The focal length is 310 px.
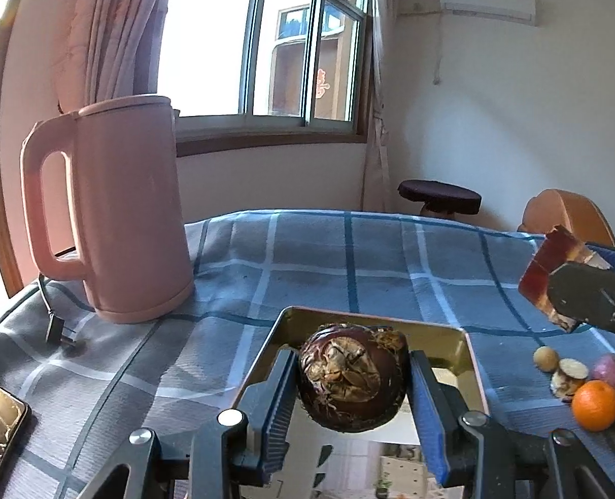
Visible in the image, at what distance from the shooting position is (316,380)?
99 mm

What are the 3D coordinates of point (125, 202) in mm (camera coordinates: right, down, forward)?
(-180, -49, 267)

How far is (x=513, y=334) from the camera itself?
0.910ft

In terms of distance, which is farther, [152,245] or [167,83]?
[167,83]

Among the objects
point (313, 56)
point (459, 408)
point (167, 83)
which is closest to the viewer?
point (459, 408)

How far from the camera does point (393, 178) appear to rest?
2.684 metres

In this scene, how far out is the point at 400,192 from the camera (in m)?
2.134

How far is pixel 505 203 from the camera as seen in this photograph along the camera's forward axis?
7.127 ft

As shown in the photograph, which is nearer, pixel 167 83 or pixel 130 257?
pixel 130 257

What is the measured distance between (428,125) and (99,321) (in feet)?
8.766

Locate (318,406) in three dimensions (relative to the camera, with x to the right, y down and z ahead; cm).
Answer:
(0.3, 5.3, 9.7)

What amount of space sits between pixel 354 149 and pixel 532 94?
1.546 metres

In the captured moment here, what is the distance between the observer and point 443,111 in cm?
224.9

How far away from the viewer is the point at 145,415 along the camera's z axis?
0.603ft

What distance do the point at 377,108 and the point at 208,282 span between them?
2.336 m

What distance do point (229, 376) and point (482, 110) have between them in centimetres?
264.0

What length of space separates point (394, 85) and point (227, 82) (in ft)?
5.614

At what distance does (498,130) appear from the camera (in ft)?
6.681

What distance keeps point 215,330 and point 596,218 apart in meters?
1.595

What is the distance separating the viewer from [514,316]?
311mm

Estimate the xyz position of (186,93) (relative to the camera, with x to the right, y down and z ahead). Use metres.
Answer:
(-0.522, -0.657, 1.123)

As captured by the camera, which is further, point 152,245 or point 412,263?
point 412,263

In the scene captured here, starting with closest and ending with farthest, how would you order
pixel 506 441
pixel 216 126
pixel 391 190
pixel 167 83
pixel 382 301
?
pixel 506 441 → pixel 382 301 → pixel 167 83 → pixel 216 126 → pixel 391 190
